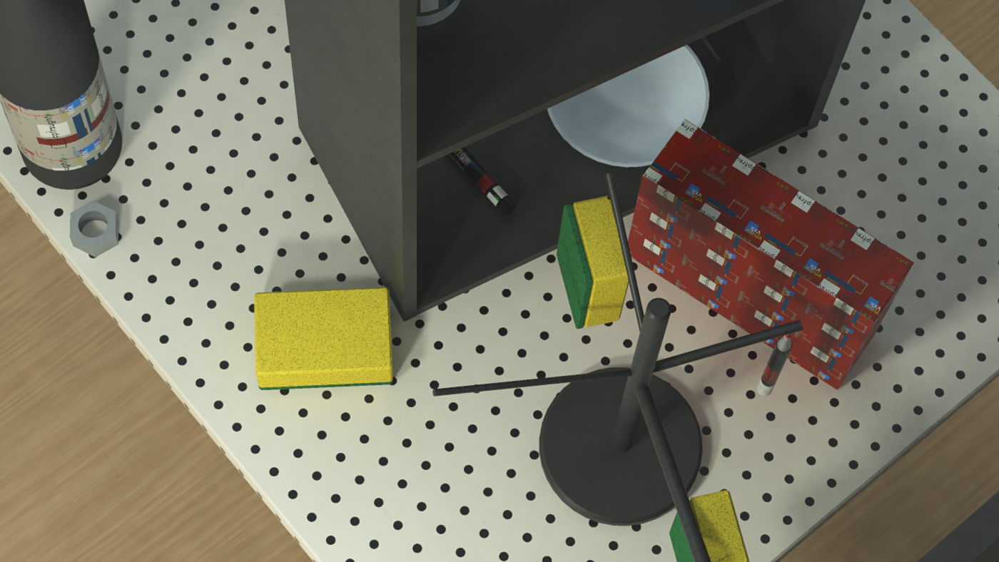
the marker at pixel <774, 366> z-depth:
1.7 m
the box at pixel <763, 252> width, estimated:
0.2 m
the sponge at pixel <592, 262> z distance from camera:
1.6 m
